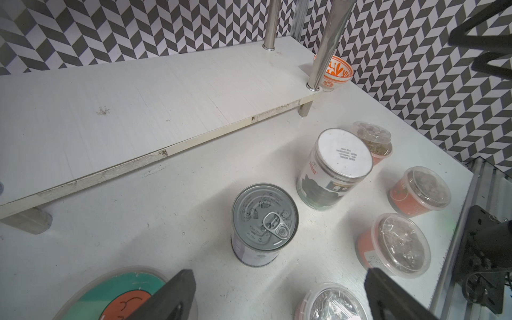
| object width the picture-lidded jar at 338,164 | 72 millimetres |
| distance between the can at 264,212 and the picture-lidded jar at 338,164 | 115 millimetres |
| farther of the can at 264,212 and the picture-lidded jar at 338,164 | the picture-lidded jar |
